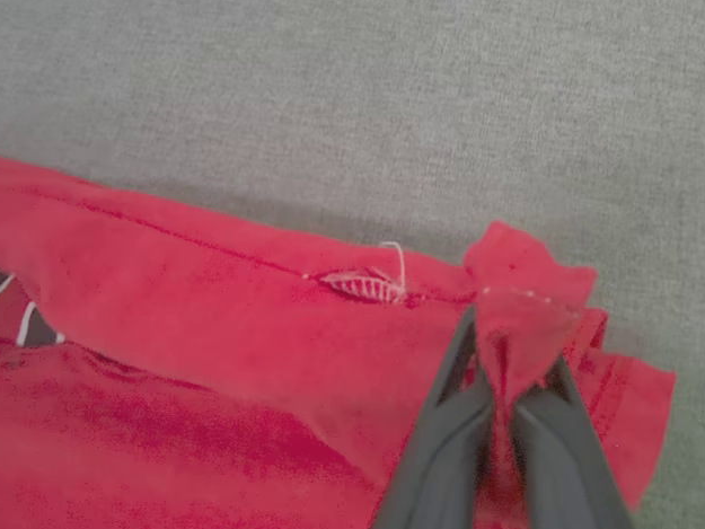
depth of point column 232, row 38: 254 millimeters
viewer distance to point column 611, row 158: 190 millimeters
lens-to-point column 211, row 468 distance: 196 millimeters
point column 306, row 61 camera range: 239 millimeters
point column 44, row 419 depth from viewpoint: 213 millimeters
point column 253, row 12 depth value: 257 millimeters
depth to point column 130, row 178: 244 millimeters
